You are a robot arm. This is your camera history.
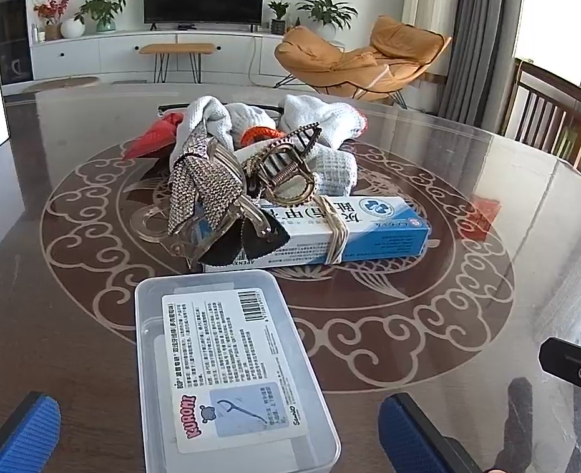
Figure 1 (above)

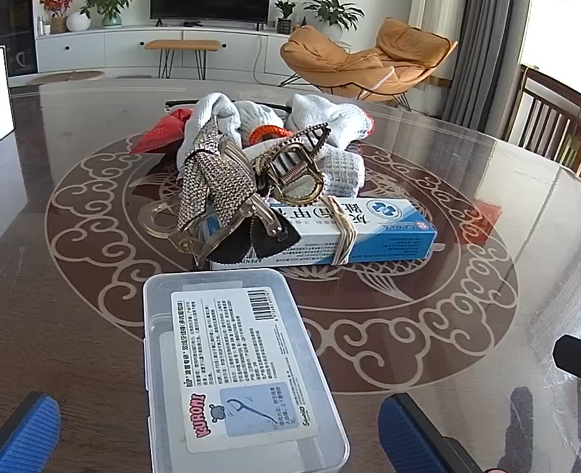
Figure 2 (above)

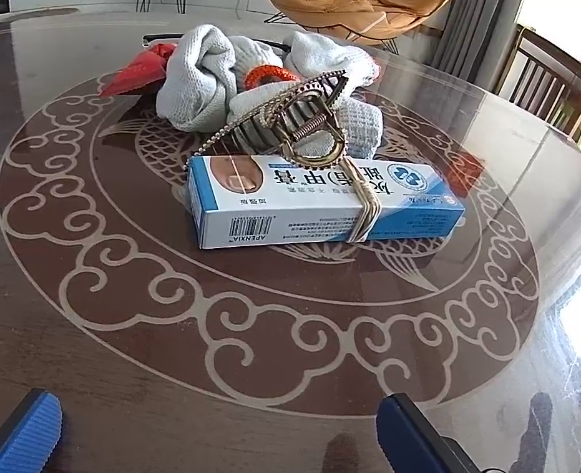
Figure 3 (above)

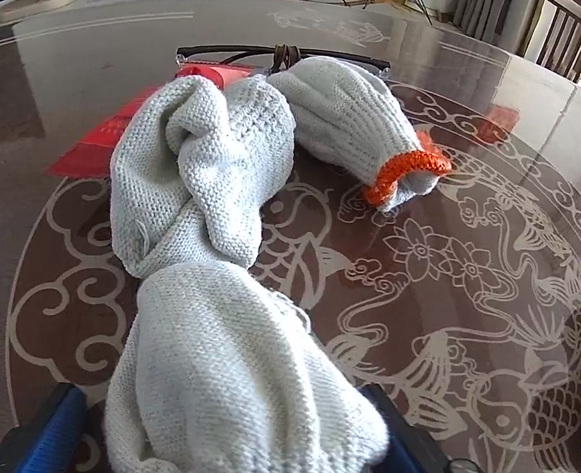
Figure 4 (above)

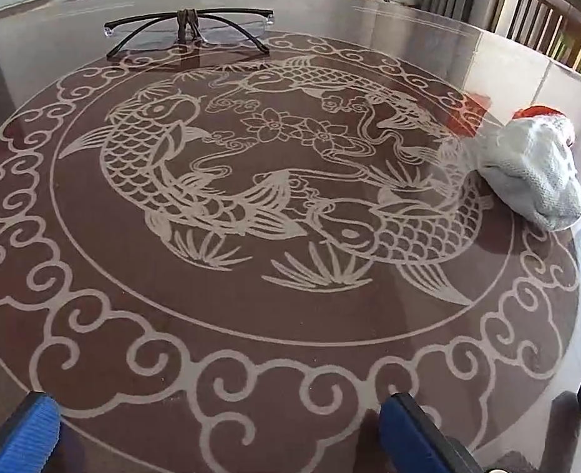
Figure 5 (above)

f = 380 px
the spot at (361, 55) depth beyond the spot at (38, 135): 0.12 meters.
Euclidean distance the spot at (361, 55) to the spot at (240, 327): 0.27 meters.
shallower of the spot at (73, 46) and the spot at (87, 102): The spot at (87, 102).
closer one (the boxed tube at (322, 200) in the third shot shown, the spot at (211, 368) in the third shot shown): The spot at (211, 368) in the third shot shown.
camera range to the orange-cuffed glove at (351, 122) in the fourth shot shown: 0.16 meters.
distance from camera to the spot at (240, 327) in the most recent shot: 0.13 meters.
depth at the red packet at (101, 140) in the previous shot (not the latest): 0.14 meters.
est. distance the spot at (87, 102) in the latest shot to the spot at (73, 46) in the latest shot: 0.12 meters.
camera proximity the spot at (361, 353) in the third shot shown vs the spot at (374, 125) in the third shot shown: The spot at (361, 353) in the third shot shown.
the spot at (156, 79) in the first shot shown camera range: 2.51 meters.
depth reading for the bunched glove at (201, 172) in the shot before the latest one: 0.11 meters.
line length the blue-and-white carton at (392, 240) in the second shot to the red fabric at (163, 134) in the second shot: 0.20 meters.
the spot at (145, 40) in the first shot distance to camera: 2.36 meters.
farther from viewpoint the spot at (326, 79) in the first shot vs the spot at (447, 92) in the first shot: The spot at (447, 92) in the first shot.
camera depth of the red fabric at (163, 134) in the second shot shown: 0.29 meters.
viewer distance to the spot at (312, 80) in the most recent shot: 0.25 meters.
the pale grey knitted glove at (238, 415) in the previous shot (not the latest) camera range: 0.07 meters.
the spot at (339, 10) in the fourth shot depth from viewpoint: 0.38 meters.
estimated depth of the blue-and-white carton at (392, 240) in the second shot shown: 0.22 meters.
